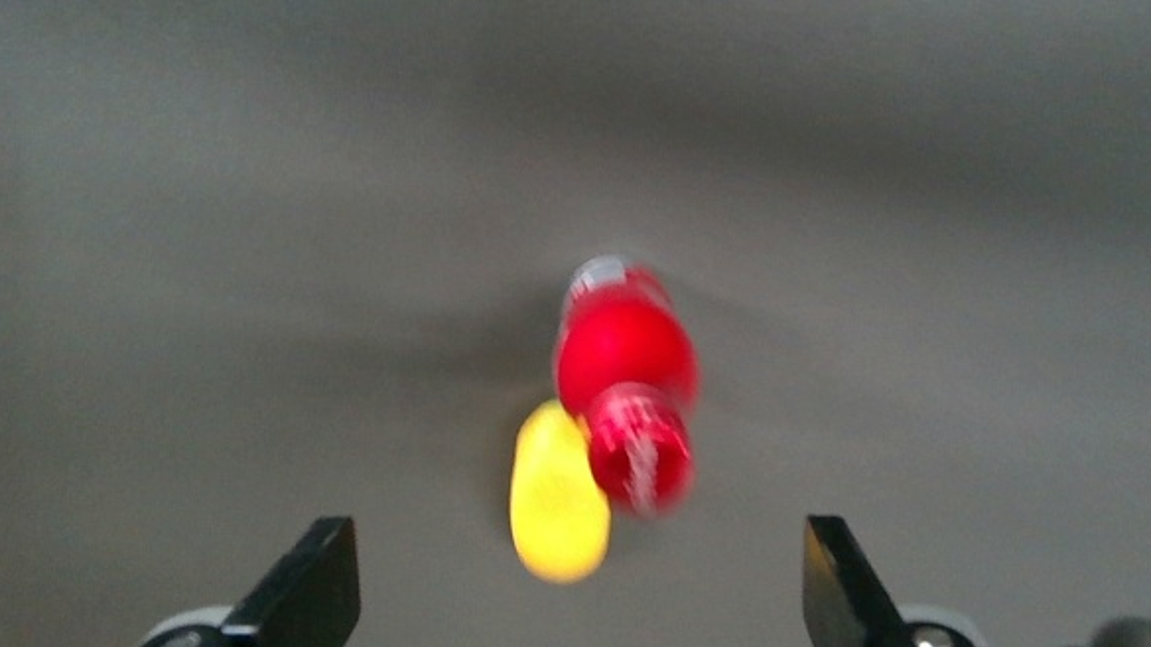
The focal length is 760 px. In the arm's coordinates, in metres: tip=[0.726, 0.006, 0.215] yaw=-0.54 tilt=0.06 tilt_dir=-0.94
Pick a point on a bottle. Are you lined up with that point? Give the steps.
Bottle: at (623, 356)
Going straight down, the gripper lands at: (574, 398)
Gap right in the image: about 0.016 m
Gap up in the image: about 0.013 m
Image right, in the arm's axes = (cos(yaw), sin(yaw)) = (cos(-0.54), sin(-0.54)) = (0.858, -0.514)
Image up, in the arm's axes = (-sin(yaw), cos(yaw)) = (0.514, 0.858)
Move = gap right * image right + gap up * image up = 0.016 * (0.858, -0.514) + 0.013 * (0.514, 0.858) = (0.020, 0.003) m
Target = tip + move = (0.726, 0.006) + (0.020, 0.003) = (0.746, 0.009) m
Distance to move = sqrt(0.020^2 + 0.003^2) = 0.02022 m
Lined up (within 0.02 m)? 0.02022 >= 0.02, so no
